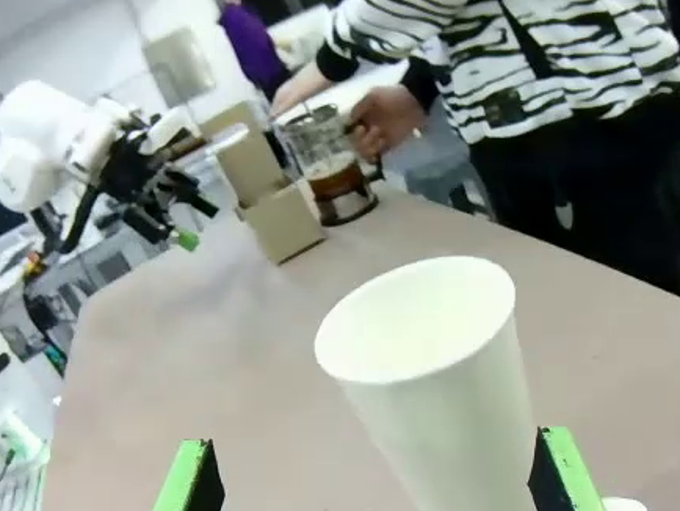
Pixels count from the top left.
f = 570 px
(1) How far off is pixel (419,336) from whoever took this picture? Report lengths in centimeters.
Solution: About 26.1 cm.
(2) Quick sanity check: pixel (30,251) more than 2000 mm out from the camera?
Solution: Yes.
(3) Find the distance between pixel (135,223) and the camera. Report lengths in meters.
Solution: About 0.701 m.
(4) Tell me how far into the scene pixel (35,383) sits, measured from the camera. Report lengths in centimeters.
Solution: About 90.6 cm.
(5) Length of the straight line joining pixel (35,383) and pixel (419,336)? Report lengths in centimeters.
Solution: About 89.1 cm.
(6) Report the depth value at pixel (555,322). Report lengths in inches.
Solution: About 17.6 in.
